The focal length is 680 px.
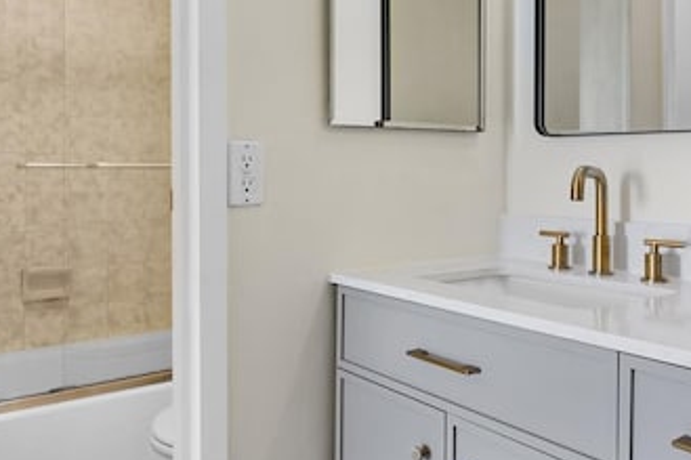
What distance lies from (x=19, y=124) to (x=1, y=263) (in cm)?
59

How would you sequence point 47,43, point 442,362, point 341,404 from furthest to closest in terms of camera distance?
point 47,43 > point 341,404 > point 442,362

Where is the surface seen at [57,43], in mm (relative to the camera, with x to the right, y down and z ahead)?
(-1261, -826, 3016)

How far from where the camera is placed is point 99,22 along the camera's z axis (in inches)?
122

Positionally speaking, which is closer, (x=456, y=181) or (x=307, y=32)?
(x=307, y=32)

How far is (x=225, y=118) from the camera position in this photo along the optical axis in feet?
4.24

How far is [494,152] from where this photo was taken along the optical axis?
175cm

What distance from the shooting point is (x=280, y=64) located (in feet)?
4.48

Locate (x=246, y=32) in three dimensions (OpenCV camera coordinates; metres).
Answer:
(-0.19, -0.39, 1.32)

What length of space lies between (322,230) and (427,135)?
37 centimetres

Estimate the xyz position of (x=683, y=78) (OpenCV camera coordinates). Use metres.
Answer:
(0.71, -0.32, 1.38)

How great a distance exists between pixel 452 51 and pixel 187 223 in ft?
2.53

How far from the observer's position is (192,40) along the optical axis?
1.26 metres

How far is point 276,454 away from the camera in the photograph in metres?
1.41

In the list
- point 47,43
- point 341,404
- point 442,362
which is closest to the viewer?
point 442,362

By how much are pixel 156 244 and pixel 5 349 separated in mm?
773

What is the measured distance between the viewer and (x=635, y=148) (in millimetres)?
1497

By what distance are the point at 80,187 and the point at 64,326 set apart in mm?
619

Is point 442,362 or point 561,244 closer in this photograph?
point 442,362

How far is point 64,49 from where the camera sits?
119 inches

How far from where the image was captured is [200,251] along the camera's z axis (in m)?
1.28

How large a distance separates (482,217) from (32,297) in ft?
7.16

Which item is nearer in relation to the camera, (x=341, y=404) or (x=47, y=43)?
(x=341, y=404)
